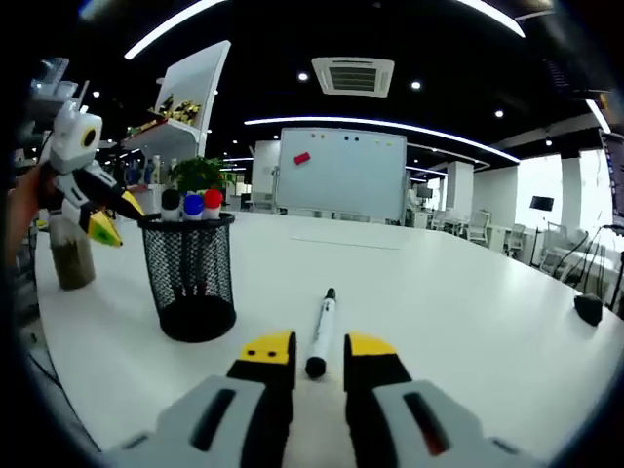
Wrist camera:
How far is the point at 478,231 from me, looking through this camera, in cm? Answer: Somewhere near 295.1 centimetres.
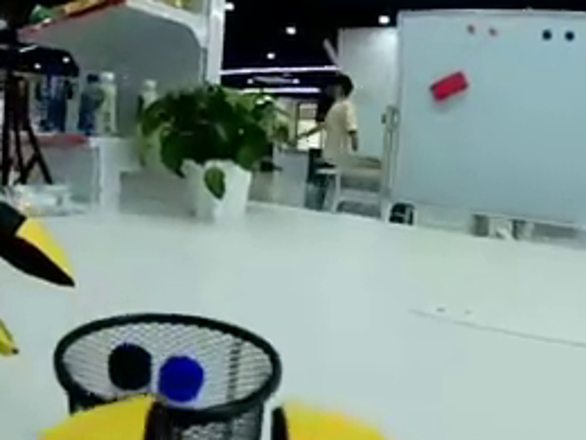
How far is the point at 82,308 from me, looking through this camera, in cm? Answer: Somewhere near 45.1 centimetres.
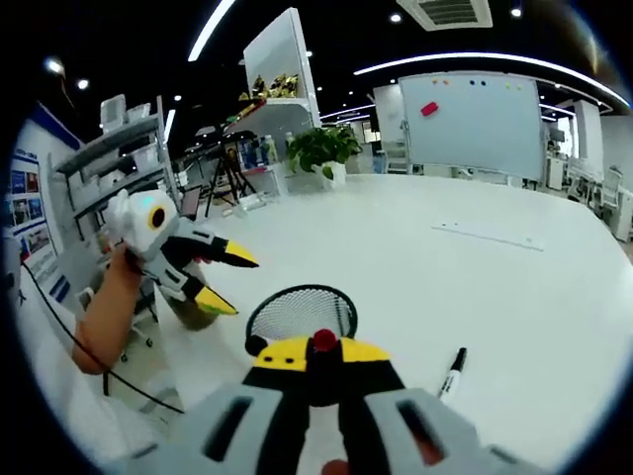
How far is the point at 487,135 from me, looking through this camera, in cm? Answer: Somewhere near 79.5 centimetres.
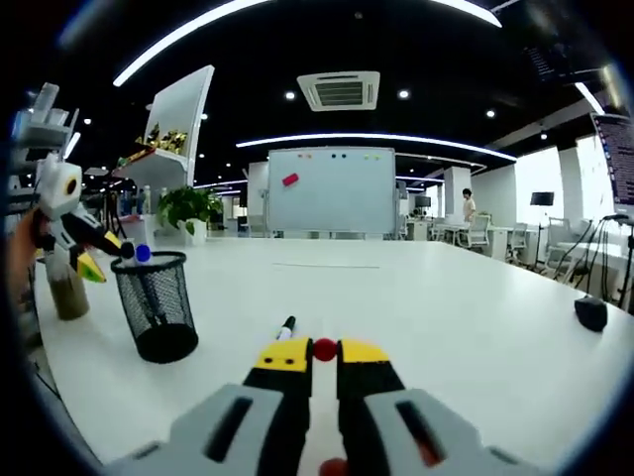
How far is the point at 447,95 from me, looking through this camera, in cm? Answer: Somewhere near 229.4 centimetres.
